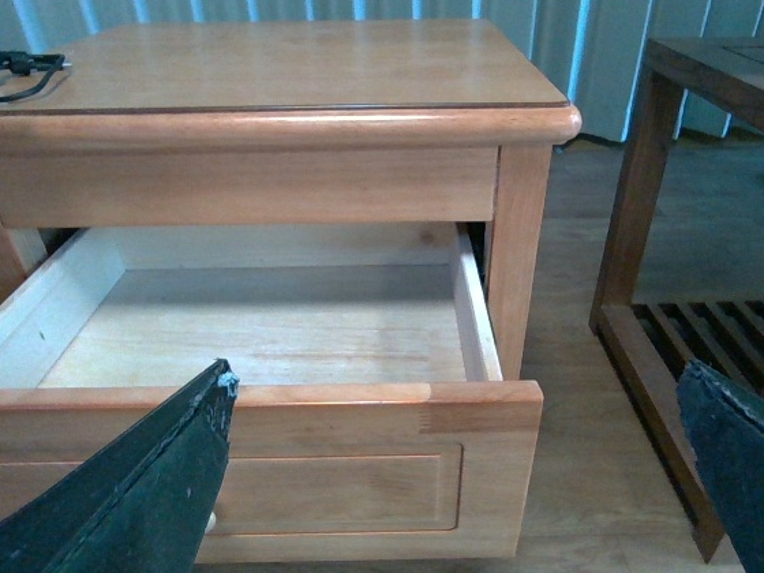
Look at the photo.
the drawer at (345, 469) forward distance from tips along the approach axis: 11.9 centimeters.
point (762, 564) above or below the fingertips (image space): Below.
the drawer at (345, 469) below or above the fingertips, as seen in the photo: Below.
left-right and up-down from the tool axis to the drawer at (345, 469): Left by 3.9 centimeters, then down by 17.9 centimeters.
